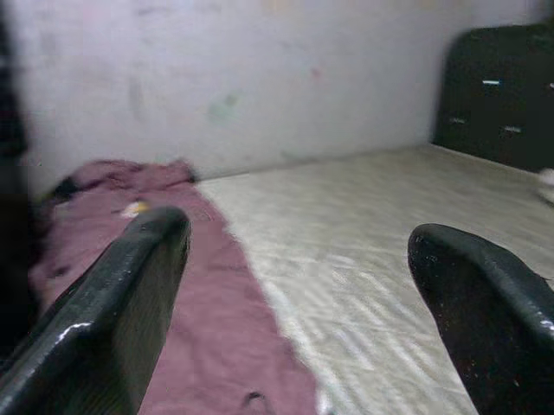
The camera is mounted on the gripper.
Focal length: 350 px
Q1. Are the camera and the spot at pixel column 125, row 206 separated by more than 0.59 m?
A1. yes

Q2. Which is the far one, the spot at pixel column 249, row 390 or the spot at pixel column 74, row 214?
A2. the spot at pixel column 74, row 214

Q3. closest to cam between the spot at pixel column 264, row 252 and the spot at pixel column 88, row 196?
A3. the spot at pixel column 264, row 252

Q4. How do the spot at pixel column 377, row 252 and the spot at pixel column 476, row 345 compare, which is closer to the camera?
A4. the spot at pixel column 476, row 345

Q5. How far from the spot at pixel column 74, row 214 is the spot at pixel column 249, row 390 (m)? A rough figure will do.
A5. ~0.77 m

